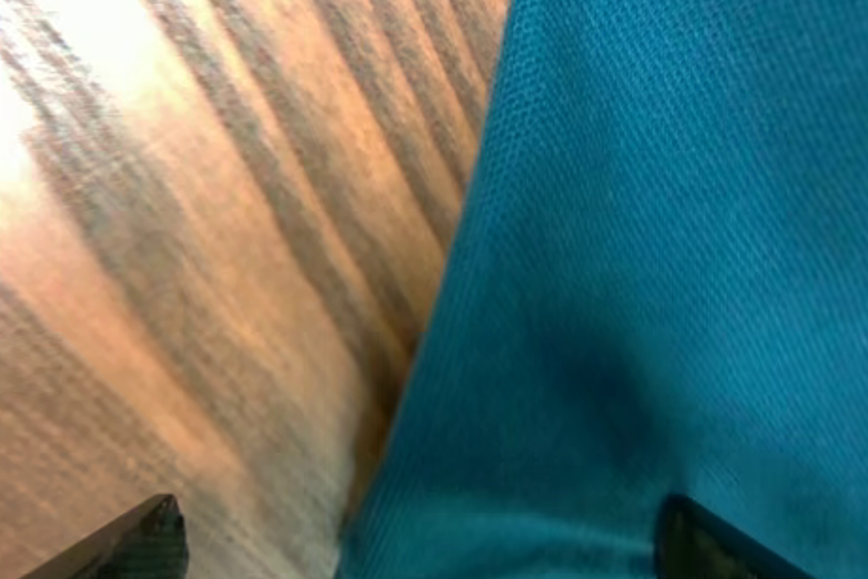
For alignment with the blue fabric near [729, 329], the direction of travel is right.
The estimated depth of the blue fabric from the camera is 9.6 cm.
